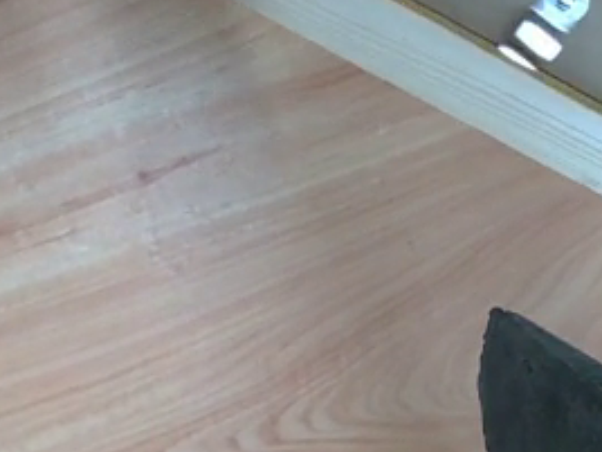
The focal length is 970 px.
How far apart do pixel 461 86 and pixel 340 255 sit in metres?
0.051

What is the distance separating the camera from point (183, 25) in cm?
20.3

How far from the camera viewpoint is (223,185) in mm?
222

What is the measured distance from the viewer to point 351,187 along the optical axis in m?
0.225

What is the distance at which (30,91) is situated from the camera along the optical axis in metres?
0.208

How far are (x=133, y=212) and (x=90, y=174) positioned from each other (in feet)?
0.045

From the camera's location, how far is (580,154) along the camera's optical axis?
0.675 ft

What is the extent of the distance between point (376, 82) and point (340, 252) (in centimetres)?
4.3

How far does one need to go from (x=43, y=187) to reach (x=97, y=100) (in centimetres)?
2.6

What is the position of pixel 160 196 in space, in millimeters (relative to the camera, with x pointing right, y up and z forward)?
(-33, 7, 223)

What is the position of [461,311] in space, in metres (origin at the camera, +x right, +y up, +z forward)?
(0.039, -0.021, 0.243)

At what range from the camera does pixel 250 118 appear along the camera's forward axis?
215 millimetres

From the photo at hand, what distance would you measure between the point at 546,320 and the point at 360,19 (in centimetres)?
9.3

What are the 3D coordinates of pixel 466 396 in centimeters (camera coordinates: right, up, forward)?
(4.2, -4.4, 25.7)

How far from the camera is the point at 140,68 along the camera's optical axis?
20.7 centimetres

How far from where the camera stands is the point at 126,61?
8.12 inches

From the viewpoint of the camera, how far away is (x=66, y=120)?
212mm
